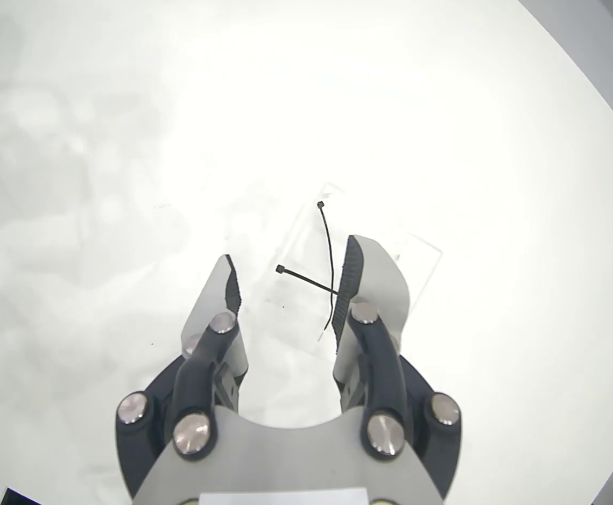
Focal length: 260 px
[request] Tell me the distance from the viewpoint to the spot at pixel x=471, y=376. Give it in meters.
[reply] 0.238
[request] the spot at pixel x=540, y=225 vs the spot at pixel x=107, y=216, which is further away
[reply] spot at pixel x=540, y=225
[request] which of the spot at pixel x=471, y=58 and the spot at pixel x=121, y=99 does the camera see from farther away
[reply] spot at pixel x=471, y=58
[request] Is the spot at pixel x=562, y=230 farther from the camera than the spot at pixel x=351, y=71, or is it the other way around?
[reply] spot at pixel x=562, y=230
